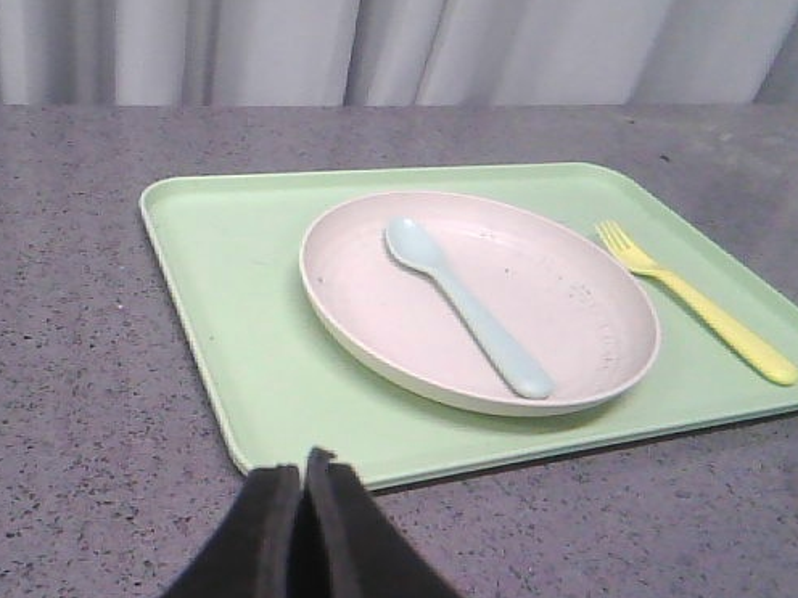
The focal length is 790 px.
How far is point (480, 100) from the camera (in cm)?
74.3
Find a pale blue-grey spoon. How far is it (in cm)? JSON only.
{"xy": [470, 306], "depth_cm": 44.1}
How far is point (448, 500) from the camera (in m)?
0.345
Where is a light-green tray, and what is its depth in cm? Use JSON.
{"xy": [253, 322], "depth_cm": 42.1}
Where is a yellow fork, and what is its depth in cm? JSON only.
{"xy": [700, 303], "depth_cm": 48.4}
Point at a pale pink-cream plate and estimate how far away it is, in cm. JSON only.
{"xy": [591, 312], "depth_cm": 46.0}
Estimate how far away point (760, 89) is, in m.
0.850
